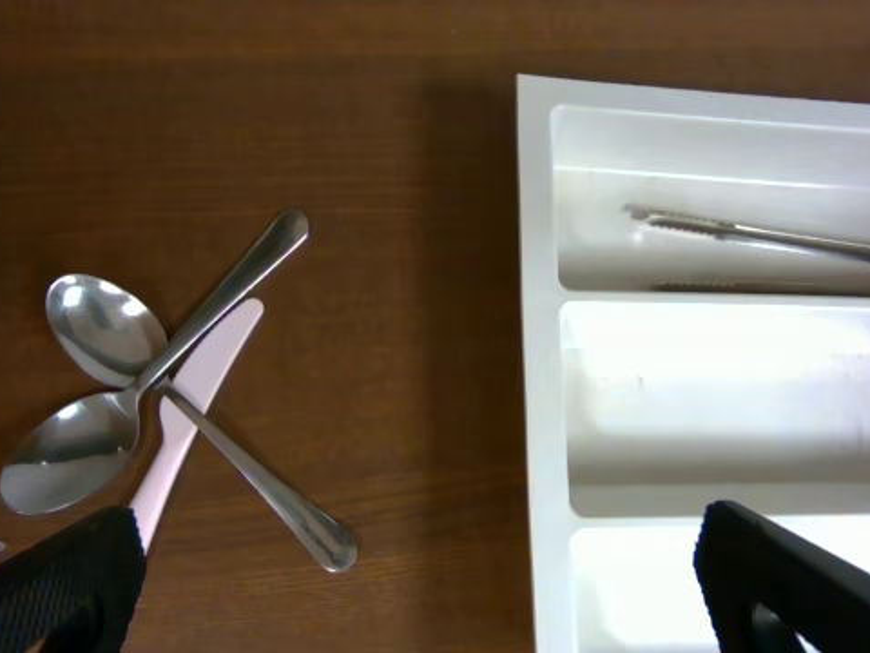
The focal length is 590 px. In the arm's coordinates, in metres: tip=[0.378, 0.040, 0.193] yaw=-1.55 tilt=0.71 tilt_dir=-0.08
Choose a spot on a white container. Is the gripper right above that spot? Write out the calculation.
White container: at (807, 407)
Where the gripper would land: (383, 496)
Error right in the picture ≈ 0.235 m
Error up in the picture ≈ 0.049 m
Picture right, in the arm's axes = (cos(yaw), sin(yaw)) = (cos(-1.55), sin(-1.55)) = (0.021, -1.000)
Picture up, in the arm's axes = (-sin(yaw), cos(yaw)) = (1.000, 0.021)
Move = error right × picture right + error up × picture up = 0.235 × (0.021, -1.000) + 0.049 × (1.000, 0.021) = (0.054, -0.234) m
New position = tip + move = (0.378, 0.040) + (0.054, -0.234) = (0.432, -0.194) m
Length of the move = √(0.054² + (-0.234)²) = 0.240 m
Lined up (within 0.02 m)? 0.240 ≥ 0.02, so no
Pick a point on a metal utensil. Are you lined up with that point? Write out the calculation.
Metal utensil: at (69, 456)
Where the gripper would land: (383, 496)
Error right in the picture ≈ -0.143 m
Error up in the picture ≈ 0.017 m
Picture right, in the arm's axes = (cos(yaw), sin(yaw)) = (cos(-1.55), sin(-1.55)) = (0.021, -1.000)
Picture up, in the arm's axes = (-sin(yaw), cos(yaw)) = (1.000, 0.021)
Move = error right × picture right + error up × picture up = -0.143 × (0.021, -1.000) + 0.017 × (1.000, 0.021) = (0.014, 0.143) m
New position = tip + move = (0.378, 0.040) + (0.014, 0.143) = (0.392, 0.183) m
Length of the move = √(0.014² + 0.143²) = 0.144 m
Lined up (within 0.02 m)? 0.144 ≥ 0.02, so no
